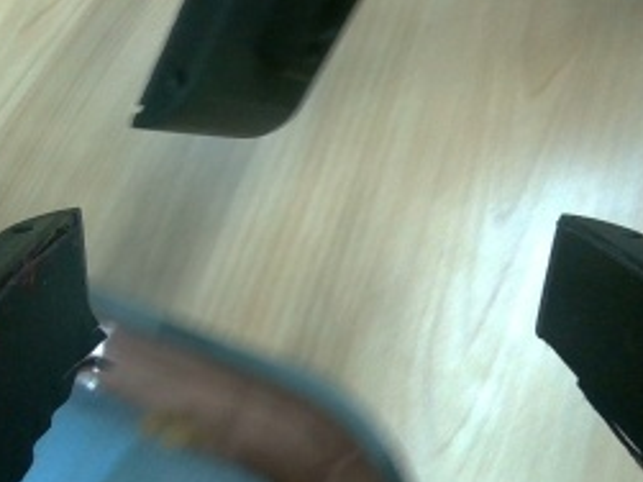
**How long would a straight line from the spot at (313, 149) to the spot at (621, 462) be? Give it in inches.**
6.0 inches

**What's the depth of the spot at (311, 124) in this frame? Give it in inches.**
9.0 inches

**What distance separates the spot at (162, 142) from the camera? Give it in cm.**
22.4 centimetres

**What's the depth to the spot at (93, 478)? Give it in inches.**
7.2 inches

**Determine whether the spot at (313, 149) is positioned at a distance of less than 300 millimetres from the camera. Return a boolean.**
true

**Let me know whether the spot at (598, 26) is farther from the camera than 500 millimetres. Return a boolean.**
false

